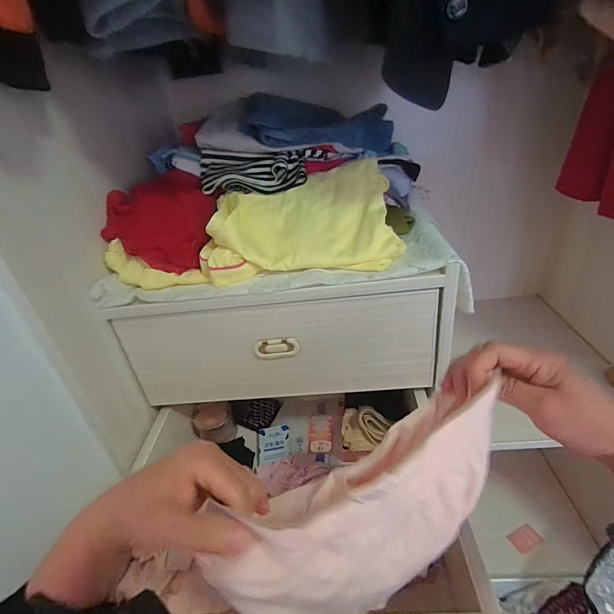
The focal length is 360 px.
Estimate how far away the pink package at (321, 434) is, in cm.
74.7
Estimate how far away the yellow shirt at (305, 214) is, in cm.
57.2
